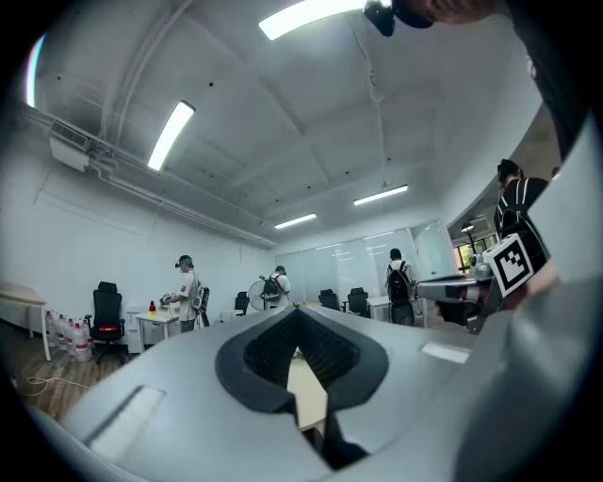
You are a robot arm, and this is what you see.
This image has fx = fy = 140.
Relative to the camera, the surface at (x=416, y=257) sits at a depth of 3.24 m.
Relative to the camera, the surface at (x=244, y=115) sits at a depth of 1.90 m.
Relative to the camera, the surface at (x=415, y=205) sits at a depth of 3.51 m.
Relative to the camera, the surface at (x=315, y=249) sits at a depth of 4.75 m.
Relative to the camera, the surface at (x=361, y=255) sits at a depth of 4.01 m.
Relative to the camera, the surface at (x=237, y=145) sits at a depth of 2.45 m.
